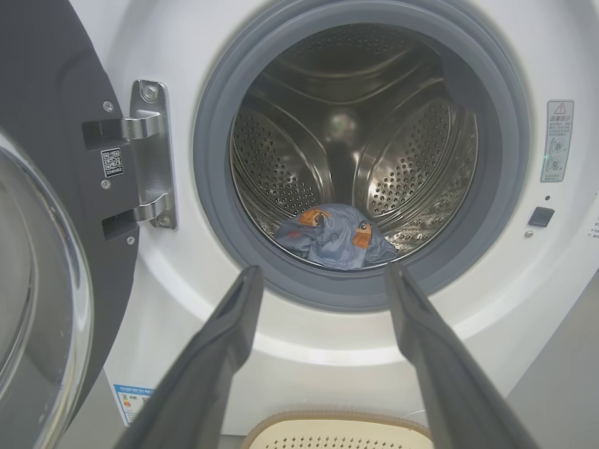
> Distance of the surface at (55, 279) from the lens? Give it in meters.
0.167 metres
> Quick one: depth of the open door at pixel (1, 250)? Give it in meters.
0.178 metres
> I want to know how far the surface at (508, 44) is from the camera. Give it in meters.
0.220 metres
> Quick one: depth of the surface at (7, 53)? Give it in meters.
0.155 metres
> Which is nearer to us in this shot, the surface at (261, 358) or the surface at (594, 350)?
The surface at (261, 358)
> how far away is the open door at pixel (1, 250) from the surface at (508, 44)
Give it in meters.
0.369 metres
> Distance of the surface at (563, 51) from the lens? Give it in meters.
0.217 metres
